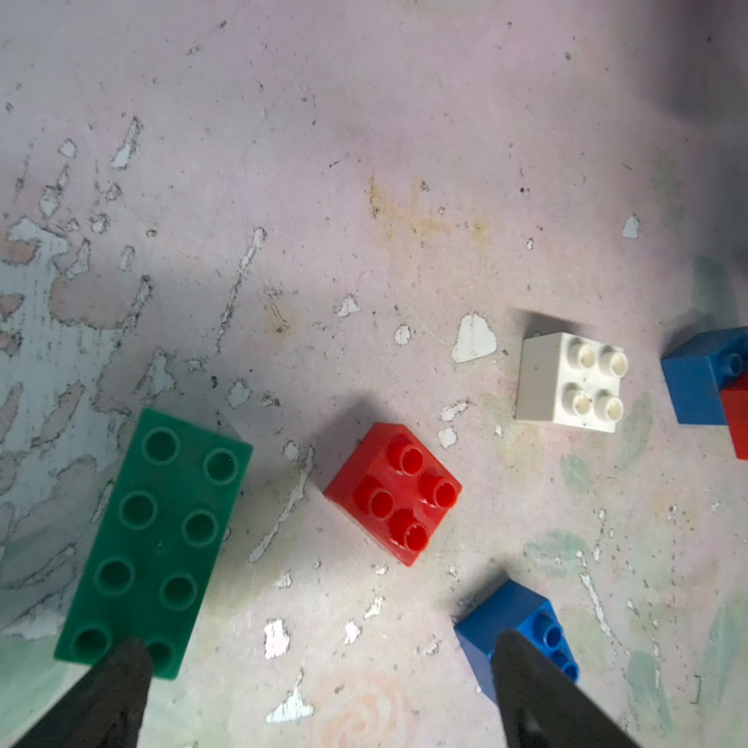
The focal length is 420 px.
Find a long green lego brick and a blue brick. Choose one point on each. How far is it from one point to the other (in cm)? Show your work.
Long green lego brick: at (152, 559), depth ≈ 11.1 cm
Blue brick: at (717, 354), depth ≈ 17.7 cm
Offset across the image ≈ 21.9 cm
Depth offset = 17.7 − 11.1 = 6.6 cm
Total distance = √(offset across the image² + depth offset²) = √(21.9² + 6.6²) = 22.9 cm
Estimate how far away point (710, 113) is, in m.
0.20
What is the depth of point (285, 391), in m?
0.14
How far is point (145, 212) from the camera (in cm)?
12.7
